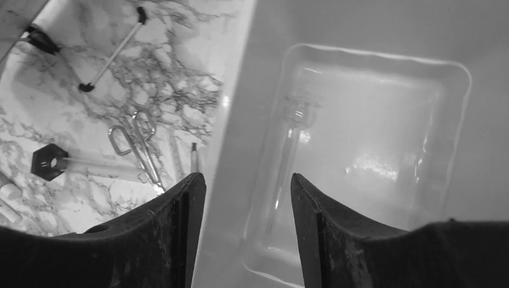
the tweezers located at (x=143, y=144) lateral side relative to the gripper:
Left.
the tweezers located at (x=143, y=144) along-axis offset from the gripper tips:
16.4 cm.
